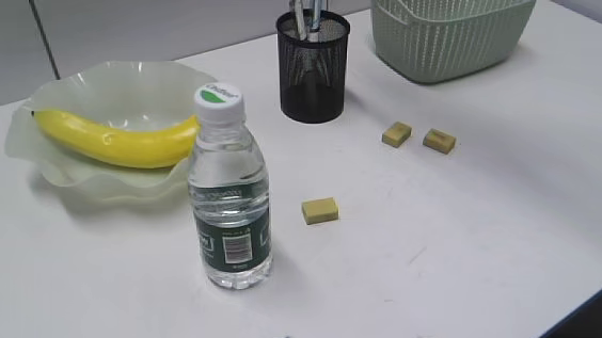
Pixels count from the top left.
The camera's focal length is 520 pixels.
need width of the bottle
2.2 inches
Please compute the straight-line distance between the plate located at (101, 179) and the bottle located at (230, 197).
6.3 inches
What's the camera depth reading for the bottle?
14.5 inches
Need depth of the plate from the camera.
18.1 inches
